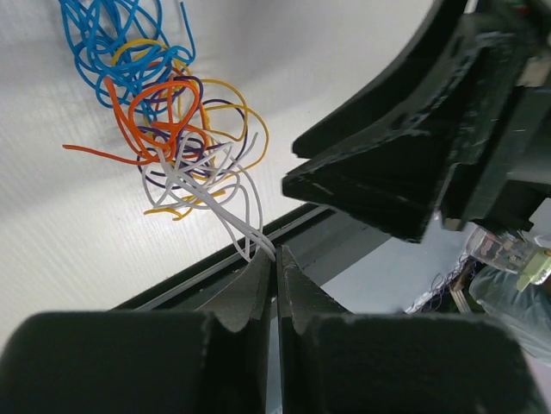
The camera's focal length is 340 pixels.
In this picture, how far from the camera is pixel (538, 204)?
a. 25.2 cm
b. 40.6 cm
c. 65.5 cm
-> b. 40.6 cm
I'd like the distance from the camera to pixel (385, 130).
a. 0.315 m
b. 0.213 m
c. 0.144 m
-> c. 0.144 m
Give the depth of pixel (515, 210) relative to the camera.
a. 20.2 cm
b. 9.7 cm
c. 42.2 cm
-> c. 42.2 cm
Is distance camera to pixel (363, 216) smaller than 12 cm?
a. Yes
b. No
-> b. No
